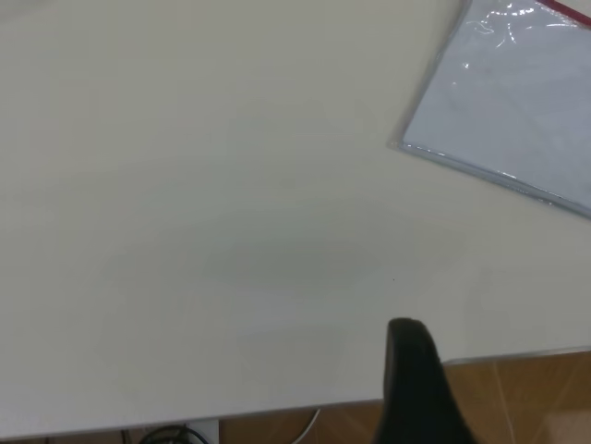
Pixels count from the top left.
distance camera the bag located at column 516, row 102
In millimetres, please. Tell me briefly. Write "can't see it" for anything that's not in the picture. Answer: Somewhere near 567 mm.
